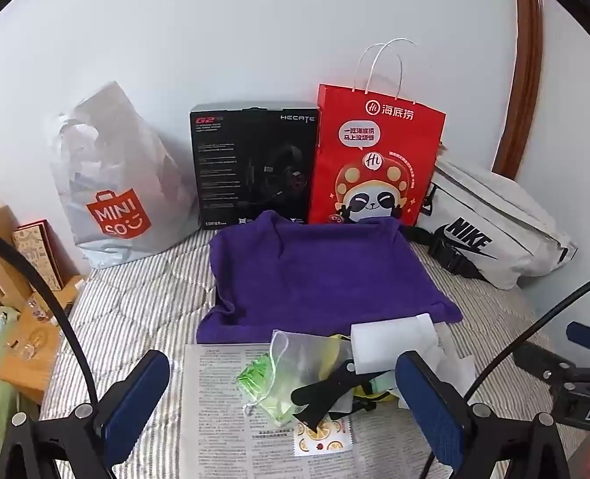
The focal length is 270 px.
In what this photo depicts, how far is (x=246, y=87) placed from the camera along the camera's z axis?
44.3 centimetres

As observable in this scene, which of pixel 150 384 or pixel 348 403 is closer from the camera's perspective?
pixel 150 384

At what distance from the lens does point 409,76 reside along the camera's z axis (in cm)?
45.9

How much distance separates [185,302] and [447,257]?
0.480 meters

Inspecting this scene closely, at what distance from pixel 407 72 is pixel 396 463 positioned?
2.150ft

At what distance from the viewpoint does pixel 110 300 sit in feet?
1.178

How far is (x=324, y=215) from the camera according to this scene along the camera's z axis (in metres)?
0.515

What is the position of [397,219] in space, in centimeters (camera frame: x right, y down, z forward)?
(19.3, -4.1, 48.9)

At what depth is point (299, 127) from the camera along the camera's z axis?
419 mm

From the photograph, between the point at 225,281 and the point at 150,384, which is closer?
the point at 150,384

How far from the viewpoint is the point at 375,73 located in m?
0.453

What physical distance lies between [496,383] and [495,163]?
611 mm

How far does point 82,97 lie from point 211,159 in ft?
1.105

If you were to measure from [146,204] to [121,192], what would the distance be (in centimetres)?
5.0

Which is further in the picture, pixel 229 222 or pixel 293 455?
pixel 229 222

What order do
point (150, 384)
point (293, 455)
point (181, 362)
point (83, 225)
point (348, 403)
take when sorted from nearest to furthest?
1. point (150, 384)
2. point (293, 455)
3. point (348, 403)
4. point (181, 362)
5. point (83, 225)

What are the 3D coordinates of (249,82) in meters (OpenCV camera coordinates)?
(-0.080, -0.295, 0.438)

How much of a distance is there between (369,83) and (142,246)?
0.526 metres

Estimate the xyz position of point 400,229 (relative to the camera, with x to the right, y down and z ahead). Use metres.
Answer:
(0.204, -0.024, 0.500)

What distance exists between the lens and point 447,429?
58mm

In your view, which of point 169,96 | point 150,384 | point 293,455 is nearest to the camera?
point 150,384

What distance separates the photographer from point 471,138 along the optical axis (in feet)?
1.840

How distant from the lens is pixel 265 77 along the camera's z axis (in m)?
0.438
